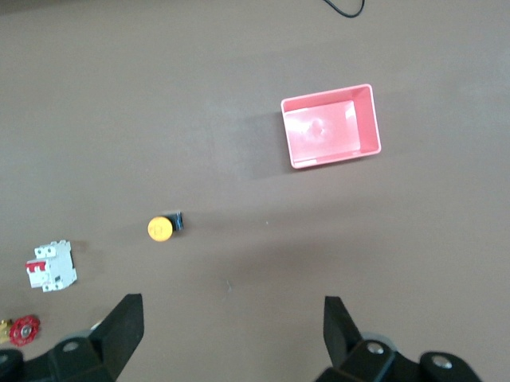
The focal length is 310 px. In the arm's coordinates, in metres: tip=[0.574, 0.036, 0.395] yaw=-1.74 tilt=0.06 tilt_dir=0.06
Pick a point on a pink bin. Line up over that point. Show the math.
Pink bin: pixel (330, 125)
Where the gripper would land: (252, 213)
Offset right in the picture ≈ 0.141 m
Offset up in the picture ≈ 0.157 m
Picture right, in the arm's axes = (cos(yaw), sin(yaw)) = (cos(-1.74), sin(-1.74)) = (-0.168, -0.986)
Picture up, in the arm's axes = (-sin(yaw), cos(yaw)) = (0.986, -0.168)
Move = offset right · picture right + offset up · picture up = 0.141 · (-0.168, -0.986) + 0.157 · (0.986, -0.168) = (0.131, -0.165) m
Goal = tip + move = (0.574, 0.036) + (0.131, -0.165) = (0.705, -0.129) m
Length of the move = √(0.131² + (-0.165)²) = 0.211 m
Lined up before the move (within 0.02 m)? 0.211 ≥ 0.02, so no
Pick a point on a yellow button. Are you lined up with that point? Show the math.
Yellow button: pixel (160, 228)
Where the gripper would land: (252, 213)
Offset right in the picture ≈ -0.143 m
Offset up in the picture ≈ -0.013 m
Picture right, in the arm's axes = (cos(yaw), sin(yaw)) = (cos(-1.74), sin(-1.74)) = (-0.168, -0.986)
Picture up, in the arm's axes = (-sin(yaw), cos(yaw)) = (0.986, -0.168)
Move = offset right · picture right + offset up · picture up = -0.143 · (-0.168, -0.986) + (-0.013) · (0.986, -0.168) = (0.011, 0.143) m
Goal = tip + move = (0.574, 0.036) + (0.011, 0.143) = (0.585, 0.179) m
Length of the move = √(0.011² + 0.143²) = 0.143 m
Lined up (within 0.02 m)? 0.143 ≥ 0.02, so no
